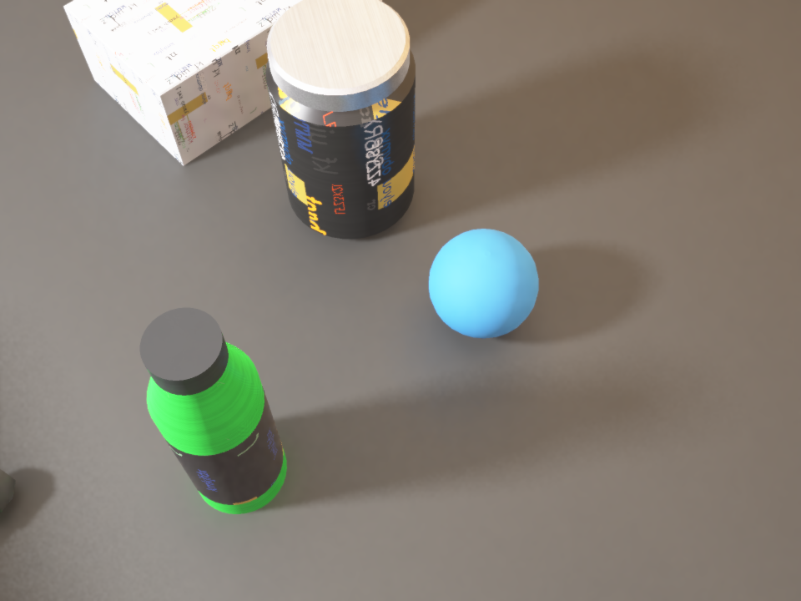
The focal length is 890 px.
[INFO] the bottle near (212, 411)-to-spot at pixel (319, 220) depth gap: 0.154 m
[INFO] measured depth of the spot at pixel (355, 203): 0.475 m
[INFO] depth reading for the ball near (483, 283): 0.434 m
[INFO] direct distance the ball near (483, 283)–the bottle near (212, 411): 0.155 m
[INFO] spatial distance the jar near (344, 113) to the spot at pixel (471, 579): 0.226 m
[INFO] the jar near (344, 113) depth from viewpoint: 0.421 m
